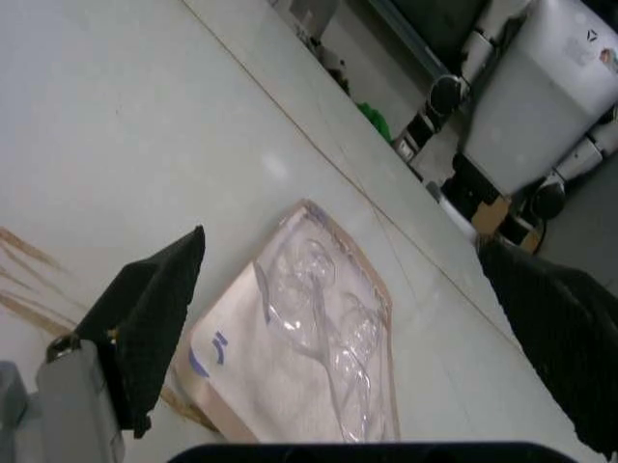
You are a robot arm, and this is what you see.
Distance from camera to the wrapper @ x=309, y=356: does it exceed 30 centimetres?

No

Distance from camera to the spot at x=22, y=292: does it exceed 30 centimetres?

No

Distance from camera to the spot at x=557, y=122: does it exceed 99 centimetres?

No

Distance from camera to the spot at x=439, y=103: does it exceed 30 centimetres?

Yes

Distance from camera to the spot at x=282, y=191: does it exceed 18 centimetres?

Yes

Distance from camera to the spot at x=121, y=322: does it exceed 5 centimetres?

Yes

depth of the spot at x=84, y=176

16.1 centimetres

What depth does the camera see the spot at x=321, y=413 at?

14.2 centimetres

